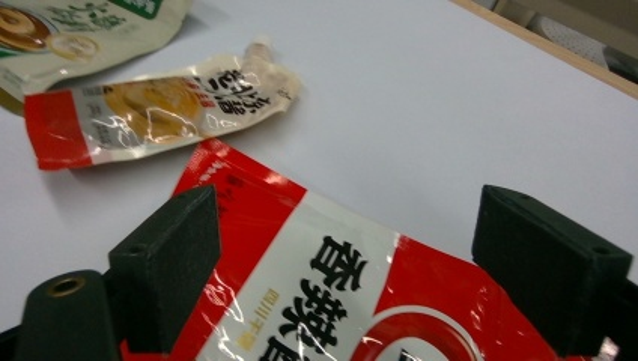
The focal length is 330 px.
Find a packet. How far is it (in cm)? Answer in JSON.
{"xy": [125, 121], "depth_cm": 17.6}
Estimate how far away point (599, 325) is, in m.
0.066
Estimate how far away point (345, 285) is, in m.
0.156
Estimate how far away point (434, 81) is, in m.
0.284
